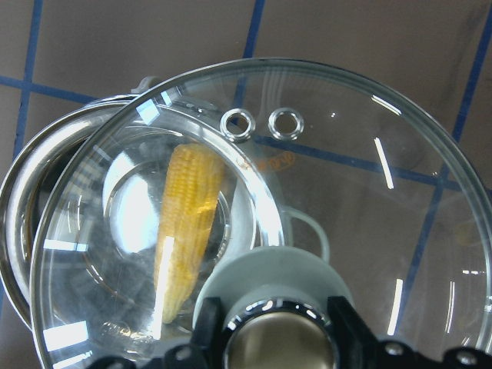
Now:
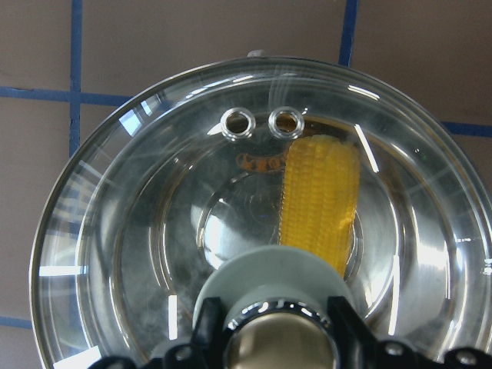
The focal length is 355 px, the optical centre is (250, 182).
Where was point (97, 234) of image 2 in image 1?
[13, 189]
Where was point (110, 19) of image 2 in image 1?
[61, 29]
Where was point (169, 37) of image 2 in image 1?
[106, 50]
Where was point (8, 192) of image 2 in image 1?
out of view
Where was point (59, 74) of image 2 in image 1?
[16, 66]
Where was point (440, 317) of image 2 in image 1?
hidden
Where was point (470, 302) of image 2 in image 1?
hidden
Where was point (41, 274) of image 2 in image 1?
out of view
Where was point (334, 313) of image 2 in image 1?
on the gripper
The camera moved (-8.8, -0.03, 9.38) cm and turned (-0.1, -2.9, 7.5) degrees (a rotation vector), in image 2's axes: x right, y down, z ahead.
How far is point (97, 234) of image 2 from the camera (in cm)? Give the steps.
Same point in image 1: (13, 189)
Lens distortion: small
Corrected for the turn = (13, 189) rotated by (0.1, 2.9, -7.5) degrees = (41, 217)
Shift in x = 41 - 97 = -56 px
Pixels from centre = 41 - 250 = -209 px
Depth = (focal length * move right - pixels from centre * move ahead) / shift = (355 * (-8.8) - (-209) * 9.38) / (-56) = (-3124 - (-1960.42)) / (-56) = -1163.58 / (-56) = 20.8 cm
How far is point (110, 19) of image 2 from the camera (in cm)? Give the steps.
Same point in image 1: (61, 29)
Lens distortion: small
Corrected for the turn = (61, 29) rotated by (0.1, 2.9, -7.5) degrees = (66, 56)
Shift in x = 66 - 110 = -44 px
Pixels from centre = 66 - 250 = -184 px
Depth = (focal length * move right - pixels from centre * move ahead) / shift = (355 * (-8.8) - (-184) * 9.38) / (-44) = (-3124 - (-1725.92)) / (-44) = -1398.08 / (-44) = 31.8 cm
